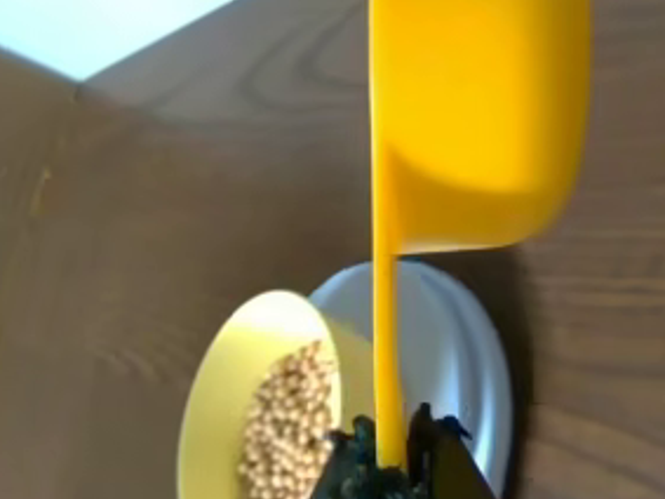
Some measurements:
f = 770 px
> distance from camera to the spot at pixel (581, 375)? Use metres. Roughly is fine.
0.30
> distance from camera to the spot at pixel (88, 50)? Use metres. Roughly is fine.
0.93
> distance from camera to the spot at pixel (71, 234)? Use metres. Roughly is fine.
0.87
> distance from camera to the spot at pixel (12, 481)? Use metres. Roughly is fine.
0.78
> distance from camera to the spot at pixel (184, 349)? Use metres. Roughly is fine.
0.58
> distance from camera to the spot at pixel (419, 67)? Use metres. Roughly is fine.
0.10
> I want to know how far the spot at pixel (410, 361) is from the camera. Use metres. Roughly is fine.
0.32
